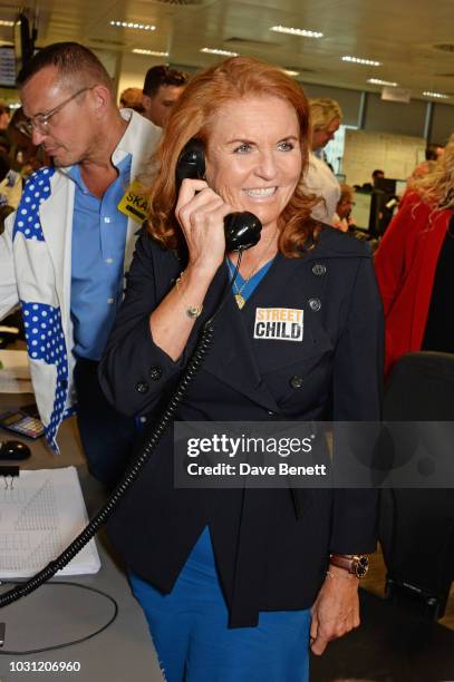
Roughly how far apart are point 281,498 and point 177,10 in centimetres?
1107

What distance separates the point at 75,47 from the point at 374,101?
19.3m

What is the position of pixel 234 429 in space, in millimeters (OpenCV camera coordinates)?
(13, 150, 1522)

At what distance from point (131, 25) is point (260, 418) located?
1300 cm

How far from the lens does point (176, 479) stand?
1.55 metres

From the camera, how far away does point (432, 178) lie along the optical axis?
311 centimetres

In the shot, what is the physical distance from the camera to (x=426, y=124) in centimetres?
1997

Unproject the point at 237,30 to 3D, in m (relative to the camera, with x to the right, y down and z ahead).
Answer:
(0.15, -4.49, 12.99)

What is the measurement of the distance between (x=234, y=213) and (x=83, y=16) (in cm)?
1286

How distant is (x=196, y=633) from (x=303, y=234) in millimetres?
716

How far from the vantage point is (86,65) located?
2.33 metres

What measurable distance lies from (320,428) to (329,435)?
0.04 m

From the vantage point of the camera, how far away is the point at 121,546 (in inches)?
61.2

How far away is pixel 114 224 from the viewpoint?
228 cm

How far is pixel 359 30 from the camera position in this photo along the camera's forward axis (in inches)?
470

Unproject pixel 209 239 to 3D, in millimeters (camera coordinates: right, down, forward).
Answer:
(-28, -158, 1394)

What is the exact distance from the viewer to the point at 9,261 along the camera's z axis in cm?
221

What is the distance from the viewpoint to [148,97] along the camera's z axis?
436cm
